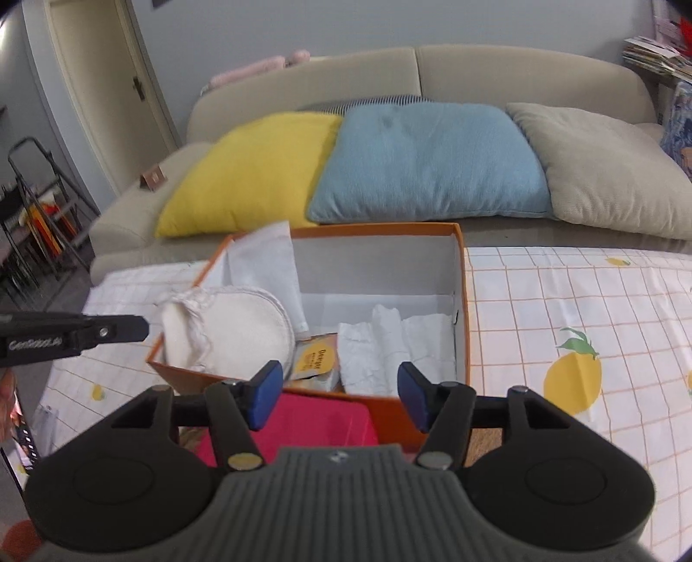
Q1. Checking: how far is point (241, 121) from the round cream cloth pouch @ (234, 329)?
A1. Straight line: 107.4 cm.

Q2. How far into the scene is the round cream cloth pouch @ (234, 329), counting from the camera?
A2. Roughly 34.6 cm.

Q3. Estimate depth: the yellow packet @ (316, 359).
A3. It's about 33.6 cm away.

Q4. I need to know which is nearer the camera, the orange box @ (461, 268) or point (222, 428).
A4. point (222, 428)

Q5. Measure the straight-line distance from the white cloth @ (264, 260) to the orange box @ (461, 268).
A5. Around 22.7 cm, point to point.

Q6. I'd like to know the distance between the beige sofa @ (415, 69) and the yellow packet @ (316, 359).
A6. About 102.4 cm.

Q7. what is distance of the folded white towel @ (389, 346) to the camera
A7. I'd estimate 31.2 cm.

